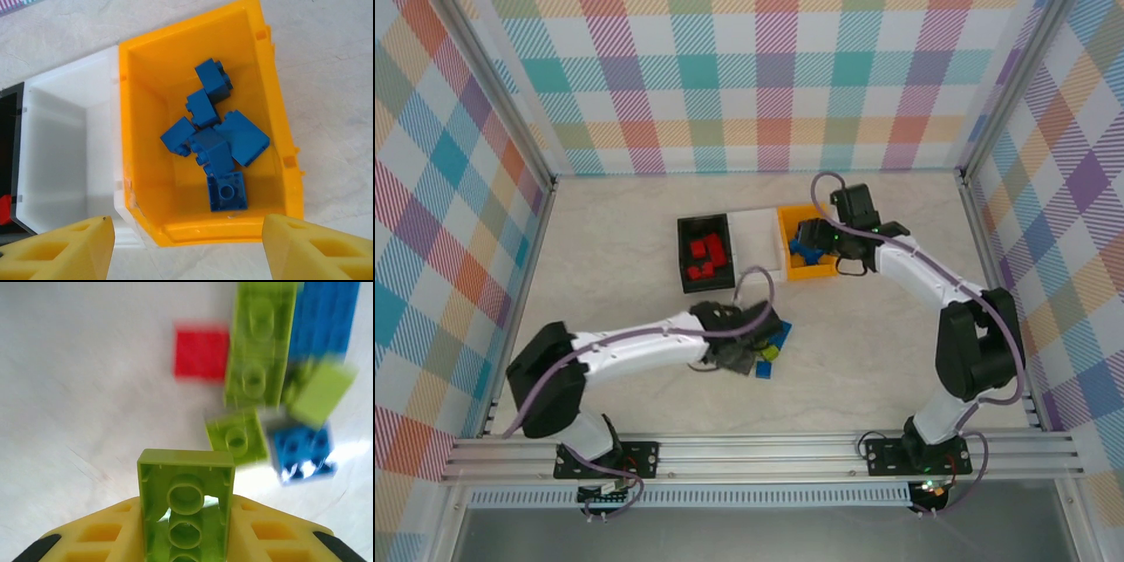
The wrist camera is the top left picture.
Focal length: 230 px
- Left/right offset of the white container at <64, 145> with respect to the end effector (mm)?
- 139 millimetres left.
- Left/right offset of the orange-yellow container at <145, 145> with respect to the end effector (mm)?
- 34 millimetres left.
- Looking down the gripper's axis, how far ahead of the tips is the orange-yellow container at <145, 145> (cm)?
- 10.4 centimetres from the fingertips.
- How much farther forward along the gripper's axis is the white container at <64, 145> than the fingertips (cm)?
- 16.3 centimetres forward.
